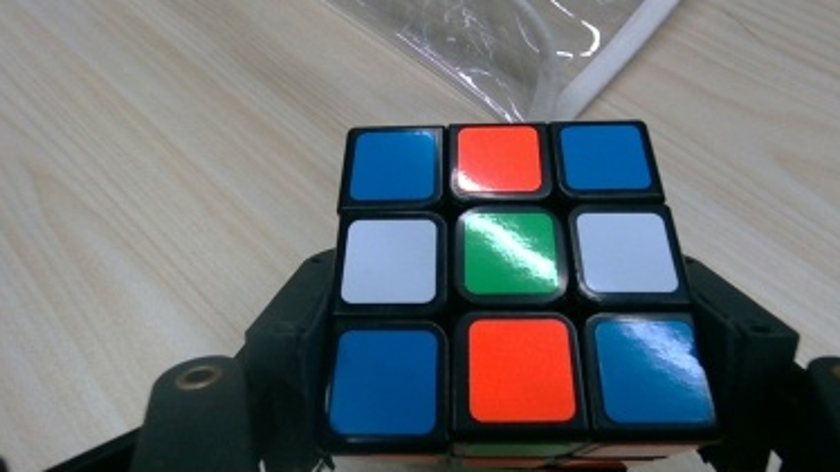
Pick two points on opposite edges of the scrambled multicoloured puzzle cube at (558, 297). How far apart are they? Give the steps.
Actual span ~ 5.0 cm
Opposite edges: (333, 297), (688, 297)
Span in the image = 688 - 333 = 355 px
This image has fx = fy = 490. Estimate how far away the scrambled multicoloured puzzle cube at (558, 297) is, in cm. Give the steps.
Distance = focal length * actual span / span in the image = 490 * 5.0 / 355 = 6.9 cm
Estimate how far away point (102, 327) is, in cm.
14.2
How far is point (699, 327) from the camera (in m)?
0.069
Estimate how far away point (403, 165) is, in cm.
7.8
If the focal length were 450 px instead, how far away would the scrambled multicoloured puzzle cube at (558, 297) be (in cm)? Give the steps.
Distance = focal length * actual span / span in the image = 450 * 5.0 / 355 = 6.3 cm
